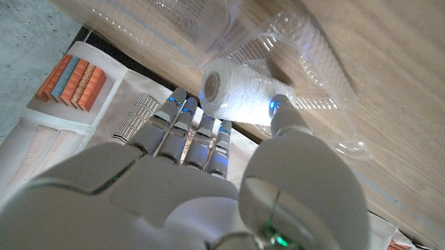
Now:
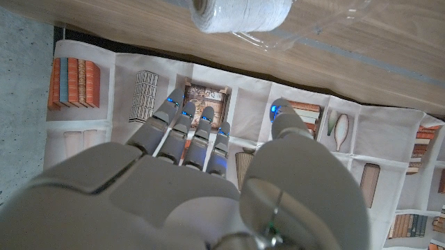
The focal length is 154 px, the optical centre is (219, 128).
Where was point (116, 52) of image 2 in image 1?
[129, 68]
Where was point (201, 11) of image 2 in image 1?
[210, 98]
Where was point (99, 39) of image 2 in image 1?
[118, 52]
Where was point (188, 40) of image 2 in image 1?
[198, 88]
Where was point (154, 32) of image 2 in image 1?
[170, 70]
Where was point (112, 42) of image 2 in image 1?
[130, 59]
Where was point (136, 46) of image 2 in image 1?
[150, 70]
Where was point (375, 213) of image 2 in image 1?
out of view
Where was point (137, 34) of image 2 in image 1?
[154, 64]
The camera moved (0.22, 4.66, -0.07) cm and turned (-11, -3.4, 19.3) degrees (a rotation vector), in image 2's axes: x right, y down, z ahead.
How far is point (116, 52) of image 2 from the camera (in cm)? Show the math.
In image 1: (129, 68)
Lens distortion: small, but non-square pixels can throw off triangulation
Depth by eye ≈ 44.4 cm
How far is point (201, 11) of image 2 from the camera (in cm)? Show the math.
In image 1: (210, 98)
Lens distortion: small, but non-square pixels can throw off triangulation
Depth by eye ≈ 13.0 cm
